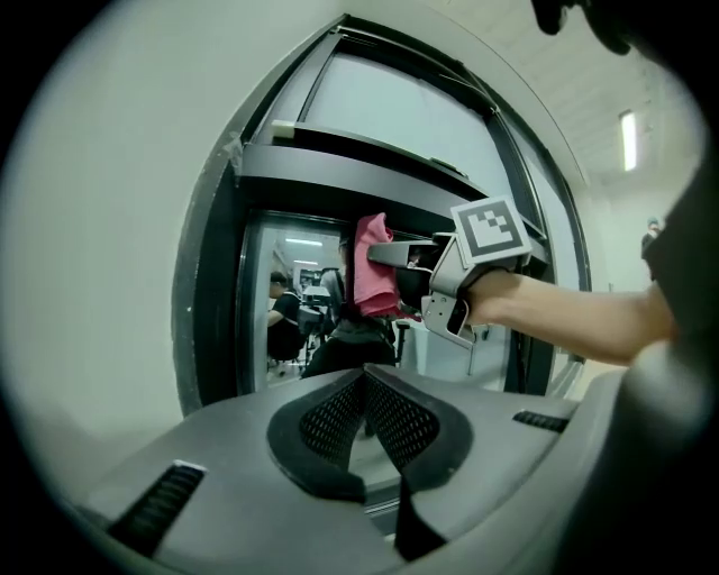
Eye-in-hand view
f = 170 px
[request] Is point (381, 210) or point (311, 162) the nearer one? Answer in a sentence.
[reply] Pretty sure it's point (311, 162).
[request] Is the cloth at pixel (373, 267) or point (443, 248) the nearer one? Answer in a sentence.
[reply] Pretty sure it's point (443, 248).
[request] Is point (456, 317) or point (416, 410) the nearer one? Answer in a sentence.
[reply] Pretty sure it's point (416, 410).
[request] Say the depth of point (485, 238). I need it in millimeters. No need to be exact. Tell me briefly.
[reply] Close to 141 mm.
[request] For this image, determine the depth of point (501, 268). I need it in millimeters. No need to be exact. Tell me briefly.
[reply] 158 mm from the camera.
